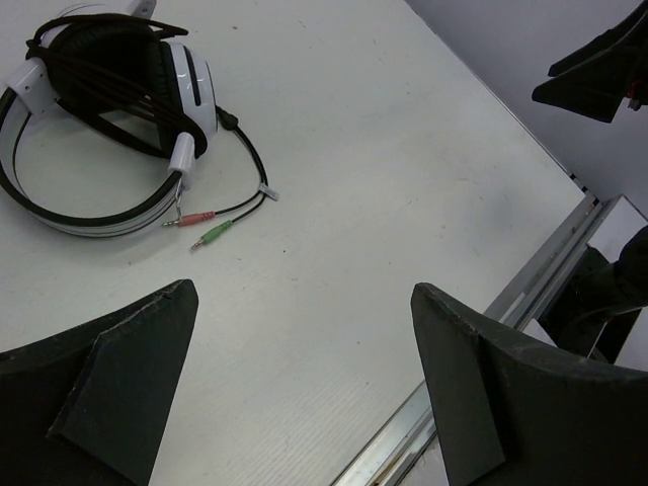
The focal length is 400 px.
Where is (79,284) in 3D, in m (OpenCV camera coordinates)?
(-0.189, 0.030, 0.314)

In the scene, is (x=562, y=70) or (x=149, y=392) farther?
(x=562, y=70)

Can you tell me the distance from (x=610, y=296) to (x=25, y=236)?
62.1 cm

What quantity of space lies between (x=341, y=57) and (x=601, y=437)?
0.61 meters

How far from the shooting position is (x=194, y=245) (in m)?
0.36

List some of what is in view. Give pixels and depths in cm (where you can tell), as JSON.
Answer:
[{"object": "metal rail", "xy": [527, 294], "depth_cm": 50.2}, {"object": "headphones", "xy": [111, 111]}]

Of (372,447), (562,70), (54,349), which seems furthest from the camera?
(562,70)

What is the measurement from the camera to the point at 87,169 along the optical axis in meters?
0.36

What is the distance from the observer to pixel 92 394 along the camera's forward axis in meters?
0.08

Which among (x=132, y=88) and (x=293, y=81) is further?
(x=293, y=81)

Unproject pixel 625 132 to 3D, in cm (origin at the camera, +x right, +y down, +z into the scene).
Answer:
(51.4, -19.1, 65.4)

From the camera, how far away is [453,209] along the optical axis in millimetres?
523

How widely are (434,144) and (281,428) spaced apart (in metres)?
0.43

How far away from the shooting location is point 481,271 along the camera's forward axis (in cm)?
49.0

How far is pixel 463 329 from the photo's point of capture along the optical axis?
3.79 inches

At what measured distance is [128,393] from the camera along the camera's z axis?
9.9 cm

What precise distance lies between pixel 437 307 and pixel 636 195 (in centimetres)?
77.7

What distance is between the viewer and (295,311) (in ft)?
1.23
